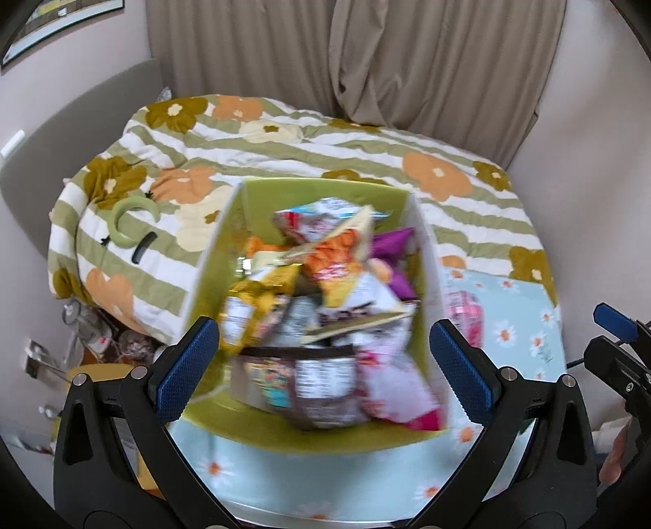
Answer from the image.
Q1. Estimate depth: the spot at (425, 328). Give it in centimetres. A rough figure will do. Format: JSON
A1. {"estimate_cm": 24}

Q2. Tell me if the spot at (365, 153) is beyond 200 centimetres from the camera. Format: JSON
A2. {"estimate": false}

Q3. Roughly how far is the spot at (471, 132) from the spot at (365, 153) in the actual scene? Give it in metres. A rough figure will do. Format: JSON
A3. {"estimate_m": 0.76}

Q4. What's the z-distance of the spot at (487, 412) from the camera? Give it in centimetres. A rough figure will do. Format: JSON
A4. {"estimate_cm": 5}

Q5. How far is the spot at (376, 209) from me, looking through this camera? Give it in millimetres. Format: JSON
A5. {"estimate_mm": 347}

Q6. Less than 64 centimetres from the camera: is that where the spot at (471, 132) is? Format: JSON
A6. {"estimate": false}

